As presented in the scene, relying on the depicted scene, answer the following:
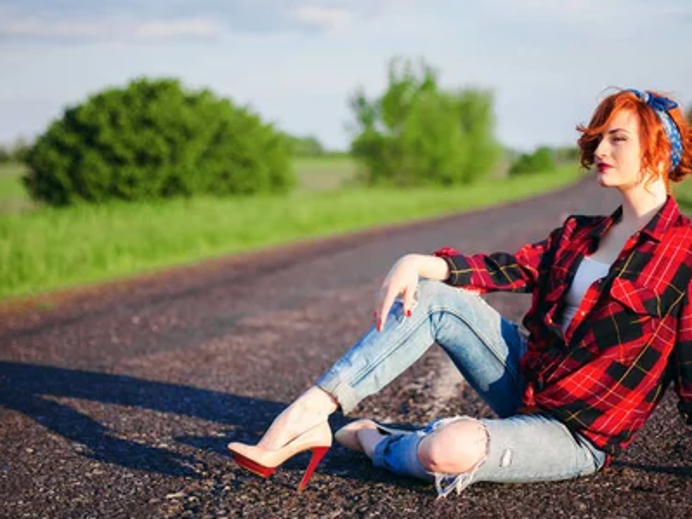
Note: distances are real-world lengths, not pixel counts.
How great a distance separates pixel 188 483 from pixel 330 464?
583 millimetres

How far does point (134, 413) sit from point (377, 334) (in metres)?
1.81

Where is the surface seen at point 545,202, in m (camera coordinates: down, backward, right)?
(-2.59, -31.22, 9.01)

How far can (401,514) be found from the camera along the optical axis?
2463 mm

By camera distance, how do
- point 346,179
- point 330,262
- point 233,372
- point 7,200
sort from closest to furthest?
1. point 233,372
2. point 330,262
3. point 7,200
4. point 346,179

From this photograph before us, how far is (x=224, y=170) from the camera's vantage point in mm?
22518

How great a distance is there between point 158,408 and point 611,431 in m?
2.41

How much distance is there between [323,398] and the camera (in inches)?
101

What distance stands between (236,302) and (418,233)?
9279 mm

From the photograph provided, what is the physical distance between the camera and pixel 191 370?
4.69 m

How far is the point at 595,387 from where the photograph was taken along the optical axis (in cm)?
243

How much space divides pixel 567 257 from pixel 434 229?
14.4 metres

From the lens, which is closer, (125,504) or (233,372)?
(125,504)

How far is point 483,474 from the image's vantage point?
8.03 ft

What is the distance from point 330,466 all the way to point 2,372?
2806mm

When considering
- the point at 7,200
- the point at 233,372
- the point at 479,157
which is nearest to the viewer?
the point at 233,372

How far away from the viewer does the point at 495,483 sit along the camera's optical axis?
270 cm

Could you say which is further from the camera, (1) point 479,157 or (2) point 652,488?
(1) point 479,157

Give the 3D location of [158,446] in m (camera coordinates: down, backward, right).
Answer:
(0.86, -3.30, -0.86)

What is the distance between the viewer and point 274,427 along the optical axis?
8.34 ft

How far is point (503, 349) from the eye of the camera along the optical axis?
9.00 ft

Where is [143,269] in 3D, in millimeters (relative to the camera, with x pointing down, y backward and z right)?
(147, -10132, -2849)

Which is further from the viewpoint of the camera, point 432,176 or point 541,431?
point 432,176
